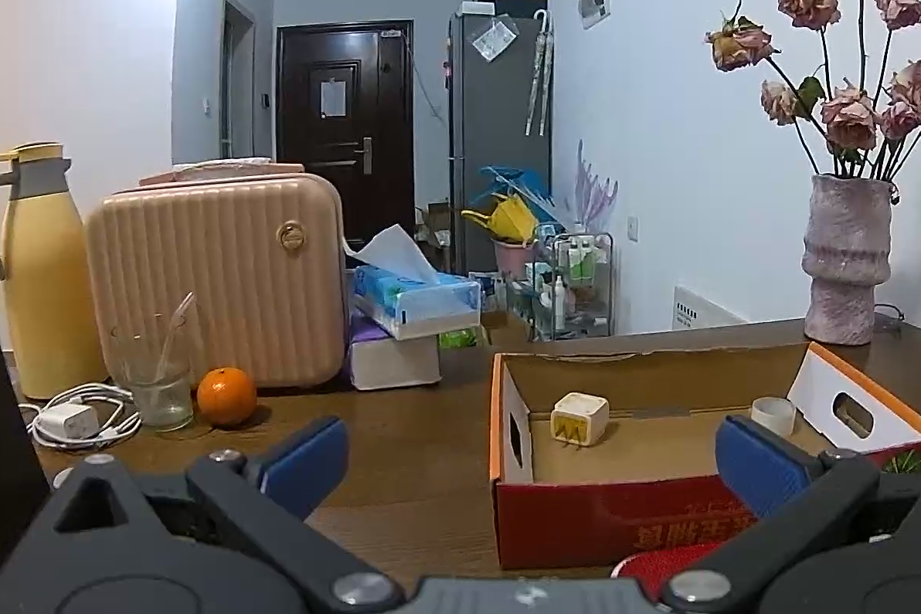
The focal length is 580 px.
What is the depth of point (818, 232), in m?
0.747
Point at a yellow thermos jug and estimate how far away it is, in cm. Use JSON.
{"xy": [43, 273], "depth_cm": 49.5}
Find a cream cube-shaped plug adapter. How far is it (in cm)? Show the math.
Location: (580, 418)
Edge pixels: (551, 413), (607, 426)
Apparent size = sqrt((607 - 551)**2 + (426 - 413)**2) = 57 px
Actual size ~ 5.3 cm
Distance = focal length * actual size / apparent size = 580 * 5.3 / 57 = 53.9 cm
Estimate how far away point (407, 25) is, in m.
4.475
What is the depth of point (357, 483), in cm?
43.7
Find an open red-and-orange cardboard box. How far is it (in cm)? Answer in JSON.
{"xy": [615, 513], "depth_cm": 33.1}
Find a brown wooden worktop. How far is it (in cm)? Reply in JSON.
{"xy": [414, 459], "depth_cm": 48.0}
